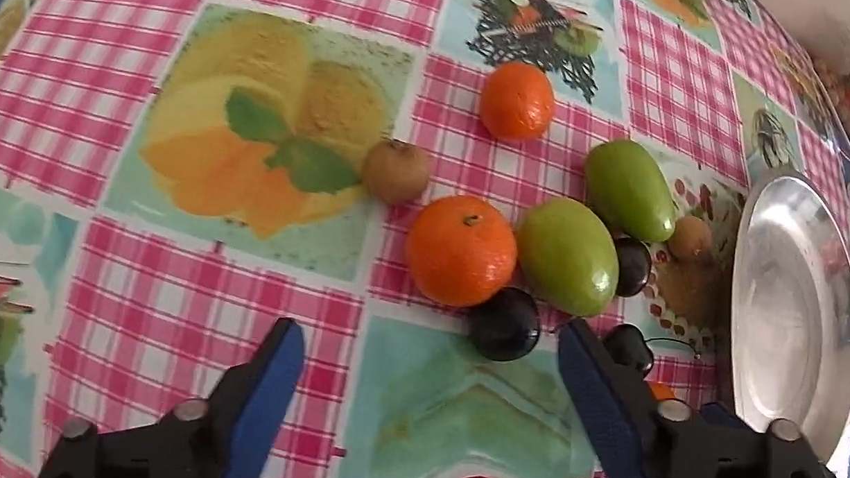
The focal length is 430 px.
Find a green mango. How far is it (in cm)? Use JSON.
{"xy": [628, 190], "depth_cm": 17.5}
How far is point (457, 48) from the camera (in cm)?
20.9
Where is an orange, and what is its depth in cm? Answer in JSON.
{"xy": [462, 250], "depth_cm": 14.2}
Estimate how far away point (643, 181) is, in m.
0.175
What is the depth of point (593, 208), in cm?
20.0
